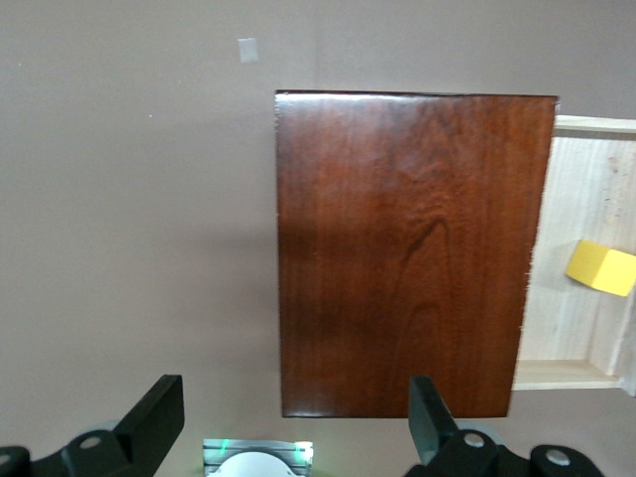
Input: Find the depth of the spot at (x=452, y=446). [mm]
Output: 103 millimetres or so.
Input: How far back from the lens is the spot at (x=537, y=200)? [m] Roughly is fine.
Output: I'd say 0.37 metres.
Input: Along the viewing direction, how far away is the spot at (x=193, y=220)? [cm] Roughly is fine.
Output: About 58 centimetres from the camera.
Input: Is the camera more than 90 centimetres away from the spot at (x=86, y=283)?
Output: no
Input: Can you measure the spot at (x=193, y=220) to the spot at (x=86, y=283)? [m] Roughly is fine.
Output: Roughly 0.20 metres.
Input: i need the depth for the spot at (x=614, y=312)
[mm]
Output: Depth: 488 millimetres.
